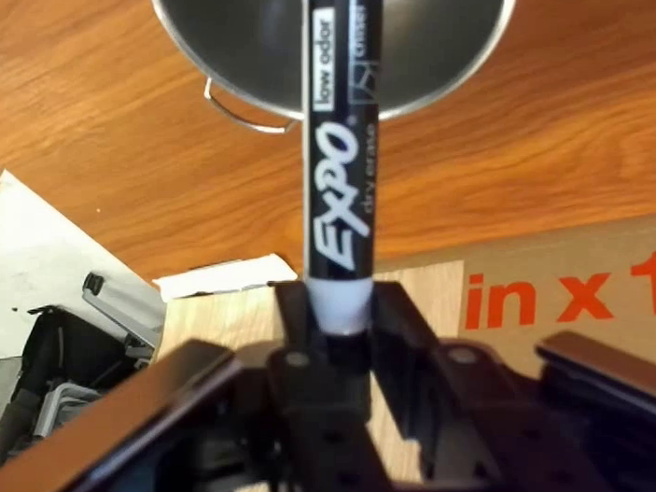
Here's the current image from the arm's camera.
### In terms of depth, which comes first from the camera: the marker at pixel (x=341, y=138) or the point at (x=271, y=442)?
The point at (x=271, y=442).

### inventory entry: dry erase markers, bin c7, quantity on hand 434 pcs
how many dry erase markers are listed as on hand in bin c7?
there are 434 pcs on hand in bin c7.

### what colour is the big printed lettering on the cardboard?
red

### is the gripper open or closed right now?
closed on a marker

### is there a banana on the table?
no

